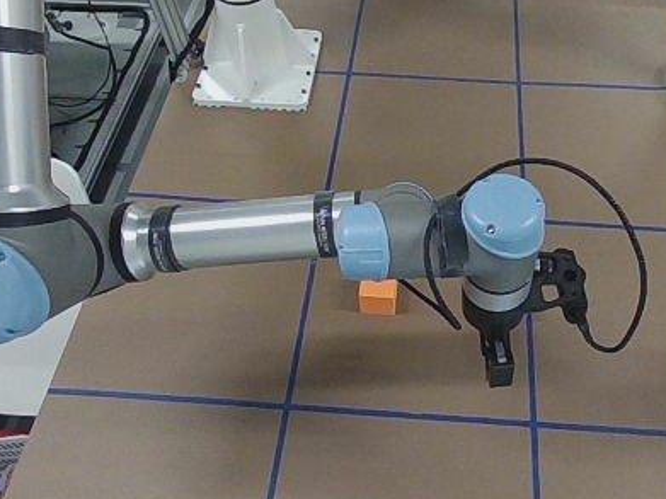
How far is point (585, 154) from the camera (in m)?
1.34
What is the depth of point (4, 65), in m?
0.56
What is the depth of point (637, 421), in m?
1.01
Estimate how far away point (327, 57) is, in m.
1.51
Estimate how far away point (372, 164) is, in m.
1.31
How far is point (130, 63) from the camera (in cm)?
255.6
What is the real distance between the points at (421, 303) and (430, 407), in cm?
19.0
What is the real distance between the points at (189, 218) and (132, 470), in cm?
48.4
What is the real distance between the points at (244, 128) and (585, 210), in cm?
74.3
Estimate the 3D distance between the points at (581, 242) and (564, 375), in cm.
27.7
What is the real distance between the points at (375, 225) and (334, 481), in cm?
54.3
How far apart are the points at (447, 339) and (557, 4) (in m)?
1.01
